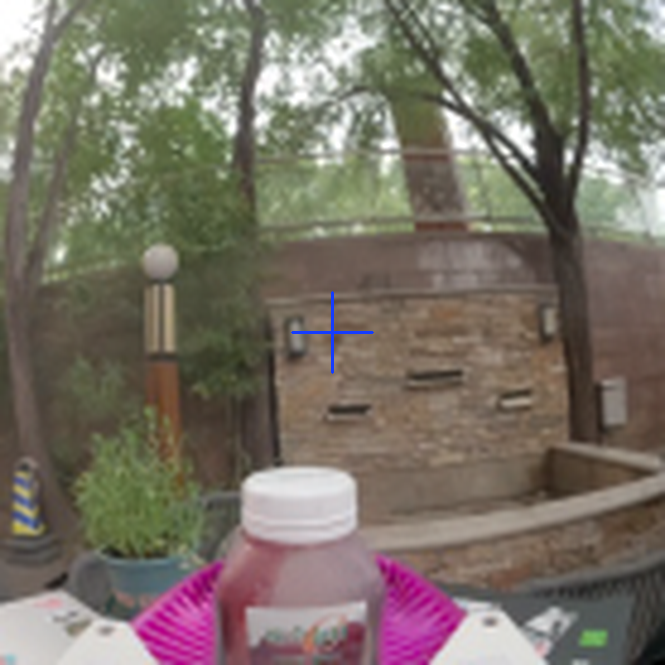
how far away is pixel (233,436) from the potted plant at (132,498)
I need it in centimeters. 230 cm
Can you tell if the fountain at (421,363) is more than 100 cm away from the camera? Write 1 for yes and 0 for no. 1
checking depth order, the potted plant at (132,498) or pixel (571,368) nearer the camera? the potted plant at (132,498)
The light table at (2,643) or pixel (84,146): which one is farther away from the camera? pixel (84,146)
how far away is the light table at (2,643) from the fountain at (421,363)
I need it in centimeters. 300 cm
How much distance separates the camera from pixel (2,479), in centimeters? 241 cm
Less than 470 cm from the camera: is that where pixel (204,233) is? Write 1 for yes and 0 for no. 1
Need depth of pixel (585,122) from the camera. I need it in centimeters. 268 cm
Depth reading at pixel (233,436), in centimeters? 267 cm
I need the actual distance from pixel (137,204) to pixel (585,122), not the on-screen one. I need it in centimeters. 363 cm
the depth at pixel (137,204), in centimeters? 275 cm
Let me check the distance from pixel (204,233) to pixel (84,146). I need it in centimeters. 144 cm
